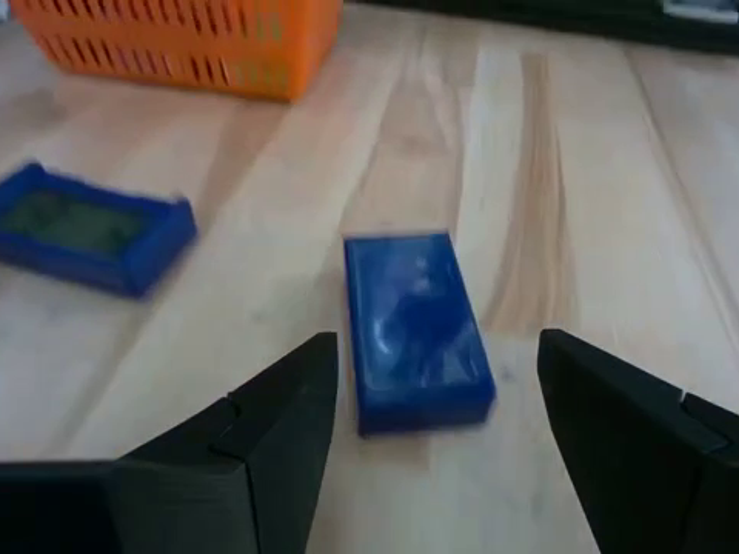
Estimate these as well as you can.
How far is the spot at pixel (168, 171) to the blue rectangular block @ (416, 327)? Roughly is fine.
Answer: 13 cm
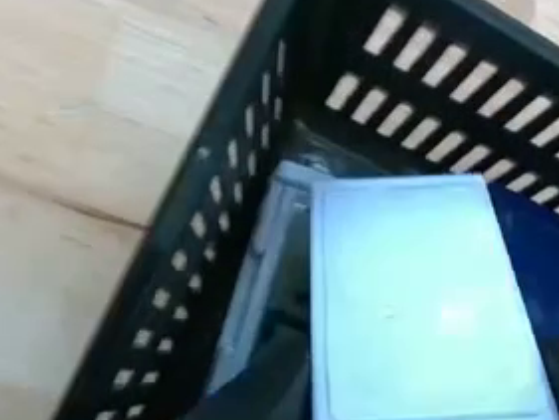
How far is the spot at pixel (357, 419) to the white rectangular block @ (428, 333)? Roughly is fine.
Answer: 2 cm
